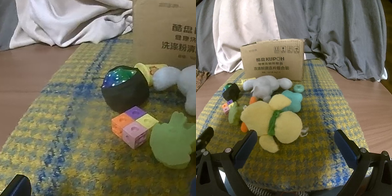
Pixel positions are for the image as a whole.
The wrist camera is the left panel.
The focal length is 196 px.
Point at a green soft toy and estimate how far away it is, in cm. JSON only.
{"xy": [176, 140], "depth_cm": 18.0}
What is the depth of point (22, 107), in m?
0.29
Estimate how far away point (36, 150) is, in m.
0.22
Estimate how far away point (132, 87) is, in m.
0.23
